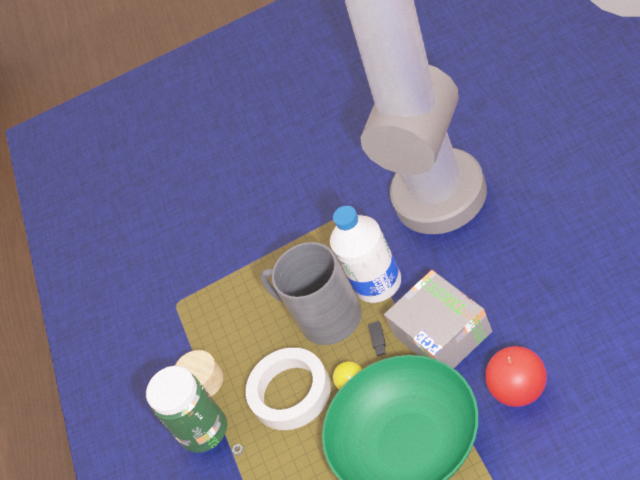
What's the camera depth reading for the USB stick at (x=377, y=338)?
163 centimetres.
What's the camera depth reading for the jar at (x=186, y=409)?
154 centimetres.
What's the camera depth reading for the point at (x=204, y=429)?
158 centimetres.
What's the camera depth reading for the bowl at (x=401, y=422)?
155 centimetres.
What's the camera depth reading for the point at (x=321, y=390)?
159 centimetres.
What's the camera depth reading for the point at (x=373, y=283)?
164 centimetres.
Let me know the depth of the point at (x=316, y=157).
187 centimetres.
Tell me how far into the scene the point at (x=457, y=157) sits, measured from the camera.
173 centimetres.
